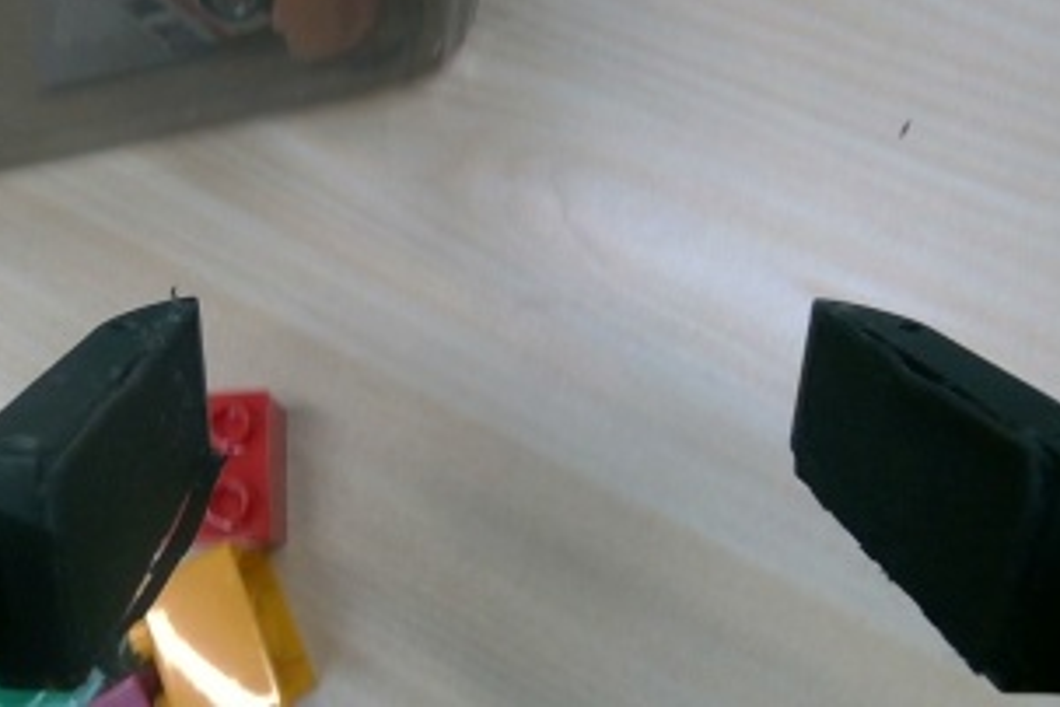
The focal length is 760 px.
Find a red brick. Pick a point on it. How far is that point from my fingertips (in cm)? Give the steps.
Where the fingertips would meet: pixel (496, 330), depth ≈ 11.2 cm
Red brick: pixel (243, 463), depth ≈ 16.0 cm
Ahead = object depth - fingertip depth = 16.0 - 11.2 = 4.8 cm
Right of the fingertips ≈ -4.9 cm
Down from the fingertips ≈ 3.1 cm
Distance = √(ahead² + right² + down²) = √(4.8² + (-4.9)² + 3.1²) = 7.5 cm
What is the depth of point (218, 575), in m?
0.141
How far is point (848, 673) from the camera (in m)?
0.162
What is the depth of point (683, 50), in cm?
21.8
